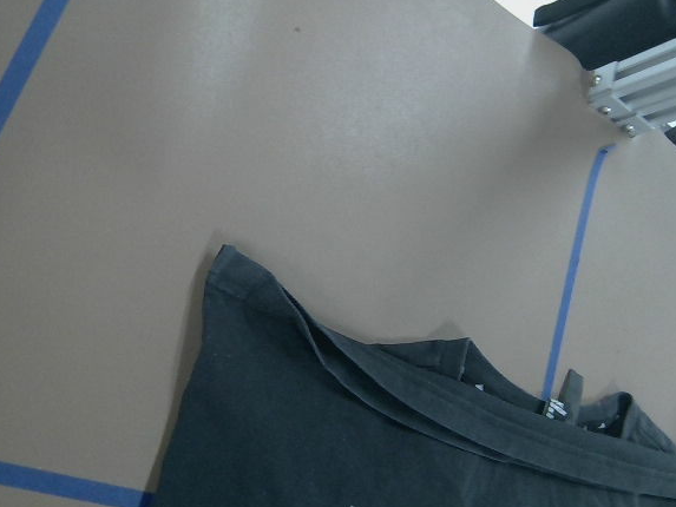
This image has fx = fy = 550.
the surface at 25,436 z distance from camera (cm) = 26
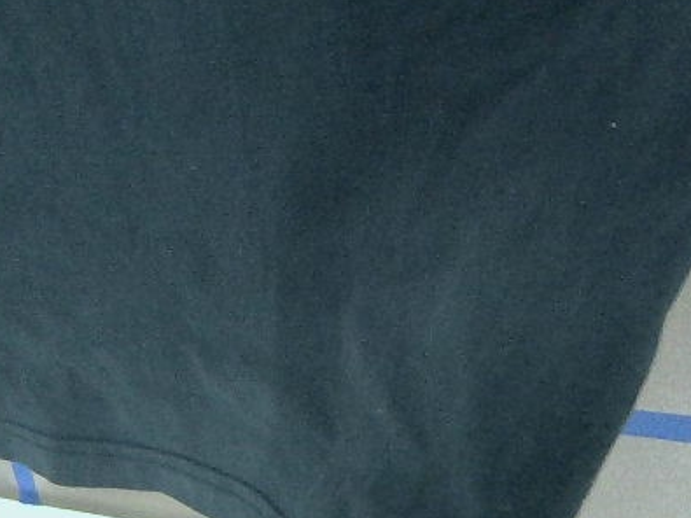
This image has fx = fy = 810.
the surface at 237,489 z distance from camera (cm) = 31
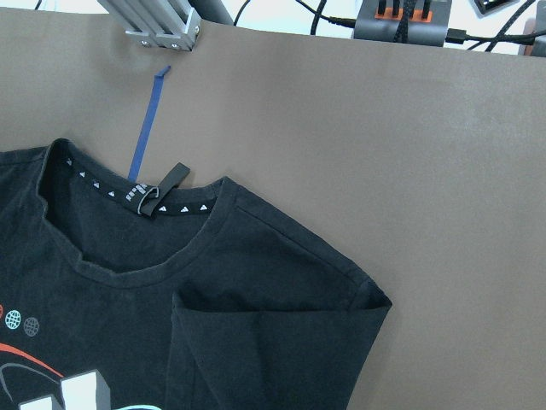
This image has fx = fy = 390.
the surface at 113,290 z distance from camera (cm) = 36
